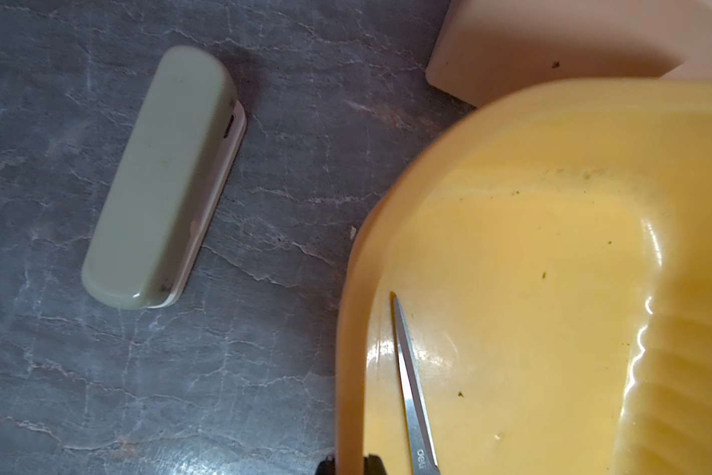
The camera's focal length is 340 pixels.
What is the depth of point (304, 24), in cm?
18.4
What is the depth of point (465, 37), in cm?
14.8
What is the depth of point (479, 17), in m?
0.137
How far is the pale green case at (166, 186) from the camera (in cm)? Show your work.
Actual size: about 10.2 cm
Opposite edges: (120, 308), (216, 58)
Size in pixels = sqrt((216 - 120)^2 + (308 - 58)^2) = 268 px
Distance = focal length * actual size / size in pixels = 340 * 10.2 / 268 = 12.9 cm
